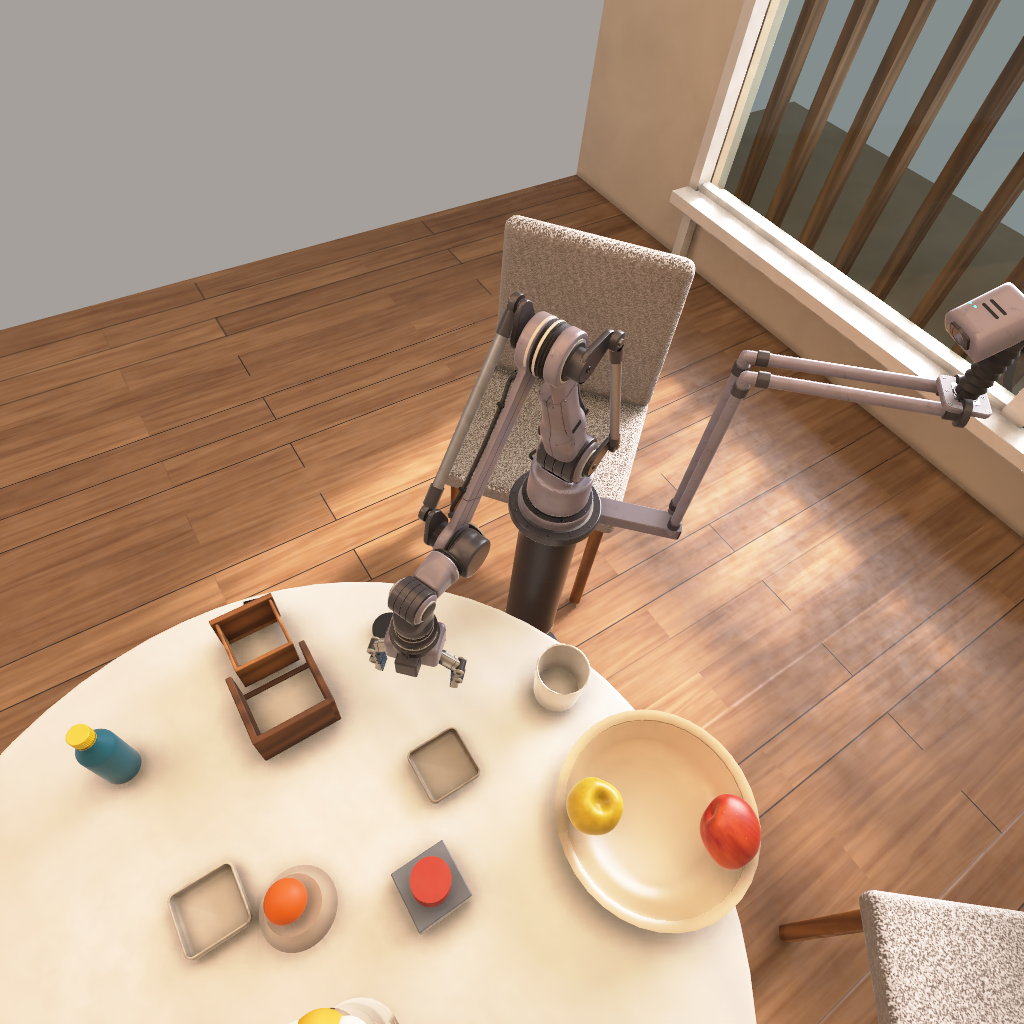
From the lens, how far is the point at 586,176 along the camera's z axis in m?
3.595

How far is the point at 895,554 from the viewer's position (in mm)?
2329

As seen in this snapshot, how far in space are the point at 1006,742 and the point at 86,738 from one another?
2.314 m

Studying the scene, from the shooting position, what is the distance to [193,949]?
90.8 cm

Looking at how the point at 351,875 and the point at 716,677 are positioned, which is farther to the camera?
the point at 716,677

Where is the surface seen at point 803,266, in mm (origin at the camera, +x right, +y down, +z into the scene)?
(1149, -967, 2638)

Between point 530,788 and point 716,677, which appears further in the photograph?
point 716,677

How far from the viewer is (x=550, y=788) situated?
1.070m

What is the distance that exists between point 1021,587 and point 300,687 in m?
2.400

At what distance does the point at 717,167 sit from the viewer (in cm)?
287.9

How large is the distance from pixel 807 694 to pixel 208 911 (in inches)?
66.33

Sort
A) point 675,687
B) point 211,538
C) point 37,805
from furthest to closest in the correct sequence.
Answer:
point 211,538 > point 675,687 > point 37,805

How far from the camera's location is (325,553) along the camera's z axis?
7.039 feet

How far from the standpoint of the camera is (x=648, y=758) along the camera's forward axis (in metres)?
1.104

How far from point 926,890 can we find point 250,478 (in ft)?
7.581

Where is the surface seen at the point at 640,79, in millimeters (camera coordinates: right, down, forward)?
(581, -1955, 3026)

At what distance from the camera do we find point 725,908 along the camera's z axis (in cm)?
93.4

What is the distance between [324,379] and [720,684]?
1.799 meters

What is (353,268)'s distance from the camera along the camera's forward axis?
301.6 centimetres

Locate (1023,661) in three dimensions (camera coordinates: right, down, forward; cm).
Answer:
(162.3, 47.4, 212.4)

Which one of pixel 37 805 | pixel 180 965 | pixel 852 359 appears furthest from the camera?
pixel 852 359

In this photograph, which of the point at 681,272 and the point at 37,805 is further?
the point at 681,272

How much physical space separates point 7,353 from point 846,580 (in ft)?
10.379
